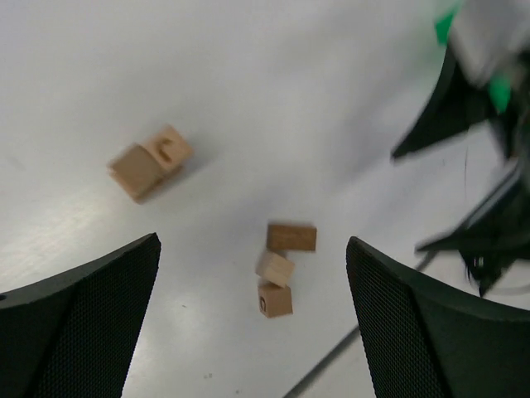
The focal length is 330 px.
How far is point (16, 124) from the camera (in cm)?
31.3
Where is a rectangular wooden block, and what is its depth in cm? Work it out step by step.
Pixel: (282, 236)
Edges: (291, 225), (291, 249)
Apparent size = 249 - 225 = 24 px
Real size ~ 2.8 cm
Depth = focal length * real size / apparent size = 330 * 2.8 / 24 = 38.5 cm
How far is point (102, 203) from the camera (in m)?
0.33
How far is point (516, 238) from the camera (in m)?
0.22
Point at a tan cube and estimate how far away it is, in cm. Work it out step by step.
Pixel: (275, 269)
Edges: (260, 261), (290, 276)
Apparent size = sqrt((290 - 260)**2 + (276 - 261)**2) = 34 px
Real size ~ 3.9 cm
Depth = focal length * real size / apparent size = 330 * 3.9 / 34 = 37.9 cm
